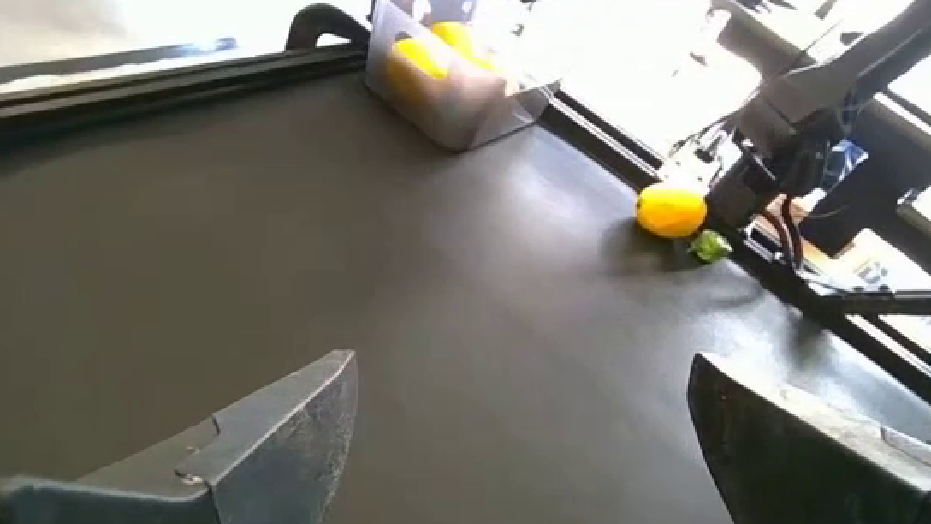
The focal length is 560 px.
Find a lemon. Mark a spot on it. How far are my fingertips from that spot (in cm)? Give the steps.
Where the fingertips would meet: at (516, 385), depth ≈ 11.0 cm
Lemon: at (671, 206), depth ≈ 51.9 cm
Ahead = object depth - fingertip depth = 51.9 - 11.0 = 40.9 cm
Right of the fingertips ≈ 18.3 cm
Down from the fingertips ≈ -9.6 cm
Straight-line distance = √(ahead² + right² + down²) = √(40.9² + 18.3² + (-9.6)²) = 45.8 cm
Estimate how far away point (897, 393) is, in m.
0.524
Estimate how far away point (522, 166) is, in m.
0.526
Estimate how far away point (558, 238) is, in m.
0.466
